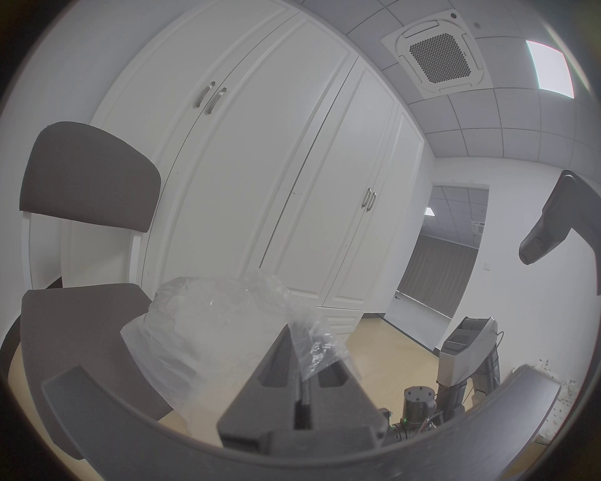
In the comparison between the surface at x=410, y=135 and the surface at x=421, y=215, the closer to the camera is the surface at x=410, y=135.
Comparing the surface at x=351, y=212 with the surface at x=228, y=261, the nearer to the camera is the surface at x=228, y=261.
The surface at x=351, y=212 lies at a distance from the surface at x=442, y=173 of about 263.5 cm.
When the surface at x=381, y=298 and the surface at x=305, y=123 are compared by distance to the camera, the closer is the surface at x=305, y=123.
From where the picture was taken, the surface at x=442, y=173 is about 200.6 cm away.
